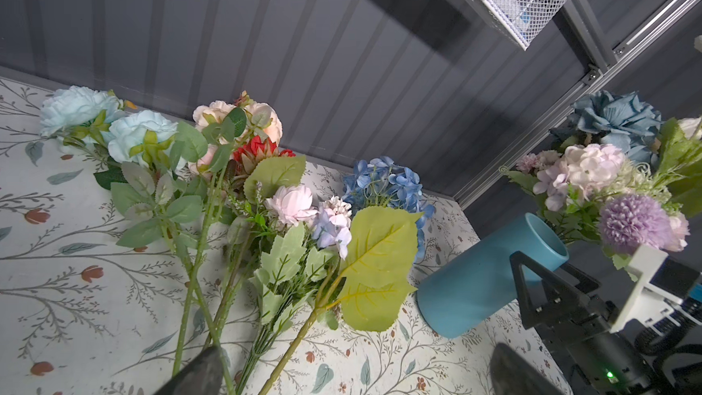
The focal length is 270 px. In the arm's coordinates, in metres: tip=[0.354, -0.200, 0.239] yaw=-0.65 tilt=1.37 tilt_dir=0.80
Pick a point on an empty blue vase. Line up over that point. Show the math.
Empty blue vase: at (466, 297)
Going straight down, the gripper lands: below the image
Offset right in the image ≈ 0.273 m
Offset up in the image ≈ 0.181 m
Image right, in the arm's axes = (cos(yaw), sin(yaw)) = (cos(-0.65), sin(-0.65)) = (0.796, -0.605)
Image up, in the arm's axes = (-sin(yaw), cos(yaw)) = (0.605, 0.796)
Move = offset right × image right + offset up × image up = 0.273 × (0.796, -0.605) + 0.181 × (0.605, 0.796) = (0.327, -0.021) m
Target = tip + move = (0.354, -0.200) + (0.327, -0.021) = (0.681, -0.221) m
Length of the move = √(0.327² + (-0.021)²) = 0.328 m
Already lined up (within 0.02 m)? 0.328 ≥ 0.02, so no
